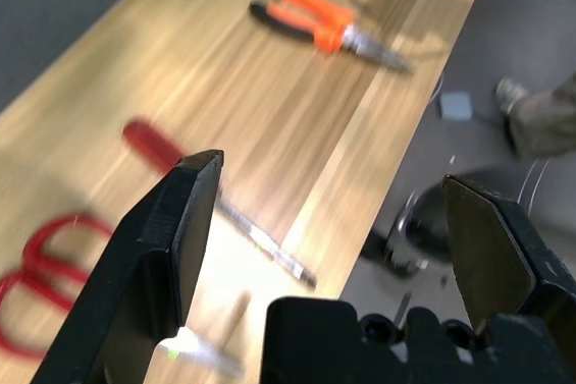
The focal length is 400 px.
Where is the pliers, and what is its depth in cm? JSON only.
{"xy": [330, 30], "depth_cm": 35.4}
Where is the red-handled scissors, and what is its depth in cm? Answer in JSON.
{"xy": [41, 266], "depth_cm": 26.1}
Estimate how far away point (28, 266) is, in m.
0.26
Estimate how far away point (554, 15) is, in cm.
123.3
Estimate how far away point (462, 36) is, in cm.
115.3
